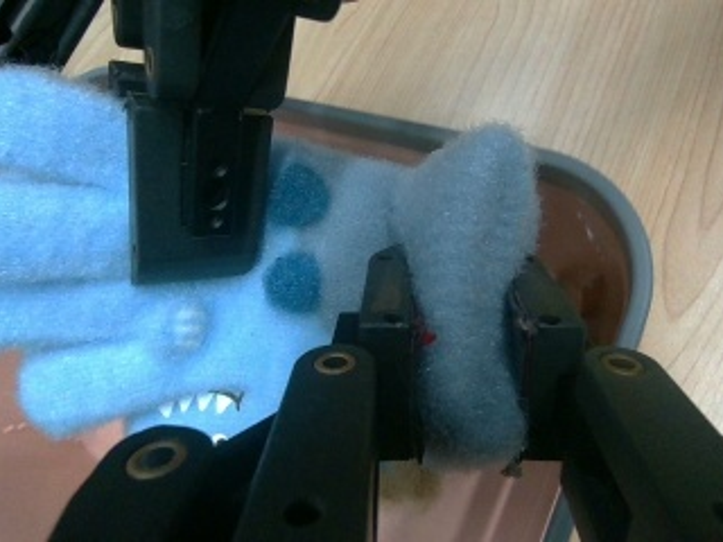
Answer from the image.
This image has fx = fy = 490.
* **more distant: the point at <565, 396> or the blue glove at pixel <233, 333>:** the blue glove at pixel <233, 333>
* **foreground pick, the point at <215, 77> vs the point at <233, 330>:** the point at <215, 77>
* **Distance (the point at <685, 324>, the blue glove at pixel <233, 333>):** 17 centimetres
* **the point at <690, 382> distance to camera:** 17 centimetres
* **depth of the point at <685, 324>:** 18 centimetres
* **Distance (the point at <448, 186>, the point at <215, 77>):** 4 centimetres
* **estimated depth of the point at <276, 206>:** 11 centimetres
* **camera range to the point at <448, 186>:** 9 centimetres
